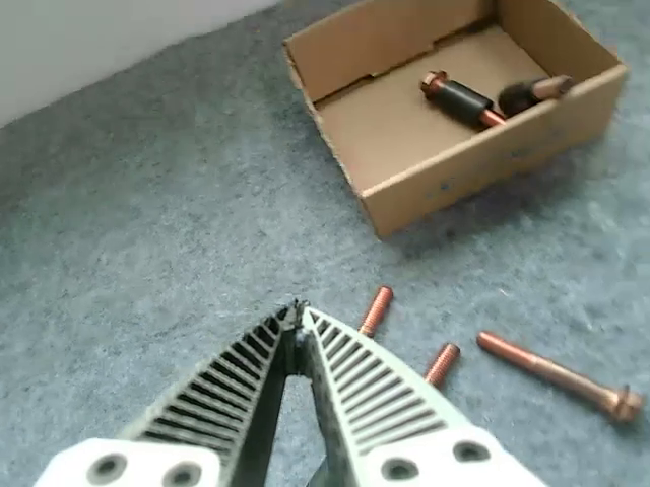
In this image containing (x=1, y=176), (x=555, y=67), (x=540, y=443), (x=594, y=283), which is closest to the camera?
(x=540, y=443)

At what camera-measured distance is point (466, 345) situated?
0.24 m

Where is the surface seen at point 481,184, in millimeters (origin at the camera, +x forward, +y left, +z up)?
(274, -94, 35)

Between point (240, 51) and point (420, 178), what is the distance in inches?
10.16

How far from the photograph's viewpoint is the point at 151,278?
33.1 cm

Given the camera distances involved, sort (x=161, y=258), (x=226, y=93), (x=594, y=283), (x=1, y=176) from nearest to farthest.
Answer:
(x=594, y=283)
(x=161, y=258)
(x=226, y=93)
(x=1, y=176)

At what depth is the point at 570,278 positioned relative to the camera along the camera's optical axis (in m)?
0.24

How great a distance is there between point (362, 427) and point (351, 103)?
29.4 centimetres

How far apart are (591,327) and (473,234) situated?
7.7cm

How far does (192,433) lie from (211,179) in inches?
11.51

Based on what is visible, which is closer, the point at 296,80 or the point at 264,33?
the point at 296,80

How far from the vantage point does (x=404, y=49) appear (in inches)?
13.35

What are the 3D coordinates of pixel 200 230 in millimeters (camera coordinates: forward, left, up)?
(337, 91, 9)

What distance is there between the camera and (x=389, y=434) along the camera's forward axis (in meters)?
0.08

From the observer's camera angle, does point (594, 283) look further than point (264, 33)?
No

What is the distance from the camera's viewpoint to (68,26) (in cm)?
42.1

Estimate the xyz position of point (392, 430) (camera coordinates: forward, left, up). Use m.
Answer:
(0.084, -0.012, -0.034)

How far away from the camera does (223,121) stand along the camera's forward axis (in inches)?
15.08

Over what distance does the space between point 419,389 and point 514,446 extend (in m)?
0.16

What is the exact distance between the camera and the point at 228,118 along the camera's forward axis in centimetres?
38.3

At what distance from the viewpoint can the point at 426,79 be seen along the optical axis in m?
0.31

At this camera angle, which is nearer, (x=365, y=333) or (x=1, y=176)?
(x=365, y=333)

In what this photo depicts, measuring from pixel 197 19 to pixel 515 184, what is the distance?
13.32 inches
